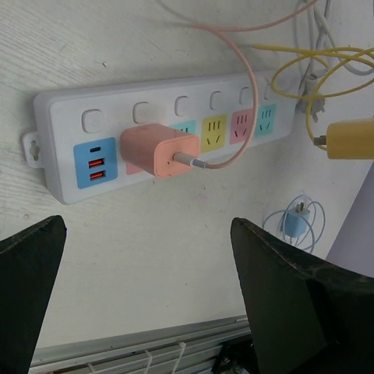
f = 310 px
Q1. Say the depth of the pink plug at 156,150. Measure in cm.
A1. Around 20.2cm.

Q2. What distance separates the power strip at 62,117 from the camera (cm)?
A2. Around 19.2cm.

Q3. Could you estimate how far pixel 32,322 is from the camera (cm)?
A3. Around 10.8cm.

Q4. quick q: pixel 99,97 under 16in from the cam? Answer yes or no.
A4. Yes.

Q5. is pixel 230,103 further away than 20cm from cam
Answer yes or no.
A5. Yes.

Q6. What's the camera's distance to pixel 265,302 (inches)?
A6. Around 4.1in.

